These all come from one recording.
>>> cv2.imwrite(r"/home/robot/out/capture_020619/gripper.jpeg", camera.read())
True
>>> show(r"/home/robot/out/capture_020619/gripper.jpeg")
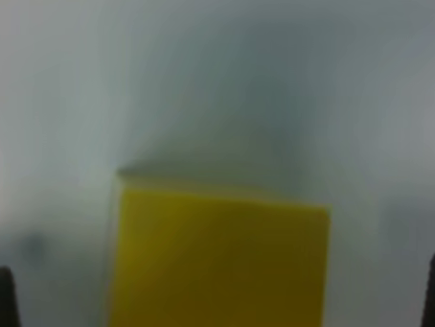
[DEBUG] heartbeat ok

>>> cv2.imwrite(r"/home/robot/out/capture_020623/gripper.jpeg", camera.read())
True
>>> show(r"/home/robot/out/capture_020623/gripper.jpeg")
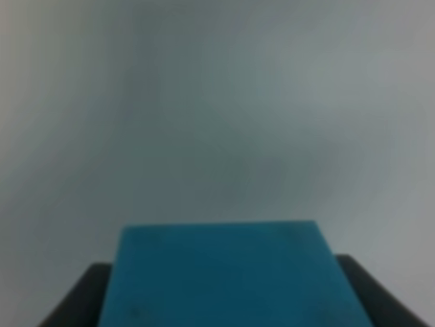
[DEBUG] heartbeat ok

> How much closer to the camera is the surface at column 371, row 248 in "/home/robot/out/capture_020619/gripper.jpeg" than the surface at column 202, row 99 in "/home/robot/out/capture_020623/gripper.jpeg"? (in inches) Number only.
2.0
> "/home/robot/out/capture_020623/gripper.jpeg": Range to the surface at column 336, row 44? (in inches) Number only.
8.1
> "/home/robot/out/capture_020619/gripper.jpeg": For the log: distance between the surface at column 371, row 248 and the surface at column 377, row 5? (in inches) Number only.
2.4
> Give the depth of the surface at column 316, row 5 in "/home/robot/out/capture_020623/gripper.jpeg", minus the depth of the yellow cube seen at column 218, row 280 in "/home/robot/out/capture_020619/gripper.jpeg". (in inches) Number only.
3.8
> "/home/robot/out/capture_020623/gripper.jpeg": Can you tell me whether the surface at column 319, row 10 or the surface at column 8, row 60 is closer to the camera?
surface at column 8, row 60
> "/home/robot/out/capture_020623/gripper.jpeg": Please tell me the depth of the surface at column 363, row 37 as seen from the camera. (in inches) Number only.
8.2
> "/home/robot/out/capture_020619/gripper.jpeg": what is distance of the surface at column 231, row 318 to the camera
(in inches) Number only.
3.9
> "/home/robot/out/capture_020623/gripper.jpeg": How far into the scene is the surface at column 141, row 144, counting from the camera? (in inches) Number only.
7.8
